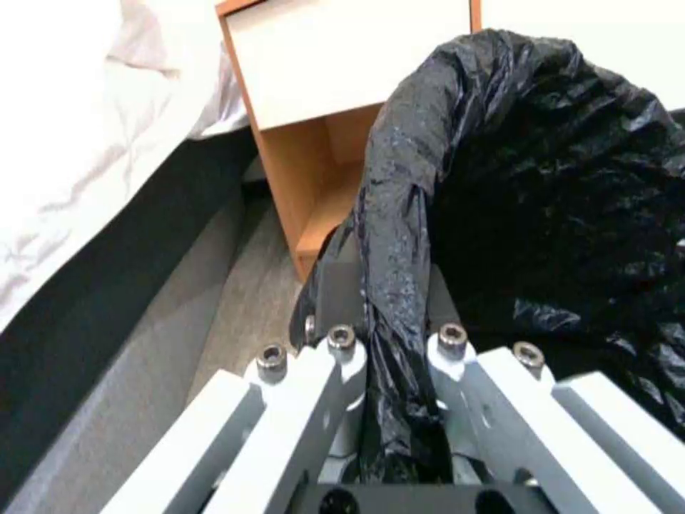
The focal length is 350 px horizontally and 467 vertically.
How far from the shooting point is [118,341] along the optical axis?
48.9 centimetres

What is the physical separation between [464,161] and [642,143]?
0.304 feet

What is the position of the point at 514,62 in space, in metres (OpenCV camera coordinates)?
(0.070, -0.060, 0.144)

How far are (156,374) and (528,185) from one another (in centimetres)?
58.7

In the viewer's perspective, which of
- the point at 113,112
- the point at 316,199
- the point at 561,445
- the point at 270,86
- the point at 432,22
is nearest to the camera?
the point at 561,445

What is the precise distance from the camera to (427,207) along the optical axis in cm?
11.5

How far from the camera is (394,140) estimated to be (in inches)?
4.85

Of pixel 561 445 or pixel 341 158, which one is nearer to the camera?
pixel 561 445

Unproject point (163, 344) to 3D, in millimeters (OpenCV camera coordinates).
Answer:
(-307, 111, 593)

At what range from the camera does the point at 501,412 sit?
0.246 ft

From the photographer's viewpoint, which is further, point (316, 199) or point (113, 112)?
point (316, 199)

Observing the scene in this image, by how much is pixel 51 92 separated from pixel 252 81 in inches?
12.05

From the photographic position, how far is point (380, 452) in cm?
9.0

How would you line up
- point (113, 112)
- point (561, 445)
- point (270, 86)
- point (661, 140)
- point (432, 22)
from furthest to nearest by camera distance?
point (270, 86) → point (432, 22) → point (113, 112) → point (661, 140) → point (561, 445)

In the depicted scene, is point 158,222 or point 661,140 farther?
point 158,222

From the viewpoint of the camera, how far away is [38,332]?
385 millimetres

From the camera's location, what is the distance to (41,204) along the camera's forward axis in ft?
1.127

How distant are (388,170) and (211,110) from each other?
544 mm

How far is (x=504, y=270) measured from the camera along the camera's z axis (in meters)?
0.206

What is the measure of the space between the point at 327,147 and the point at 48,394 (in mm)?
696

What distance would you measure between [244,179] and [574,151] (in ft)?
3.392

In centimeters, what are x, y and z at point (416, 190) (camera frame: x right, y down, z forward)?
(2.4, -1.6, 11.4)

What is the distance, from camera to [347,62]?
0.531 metres
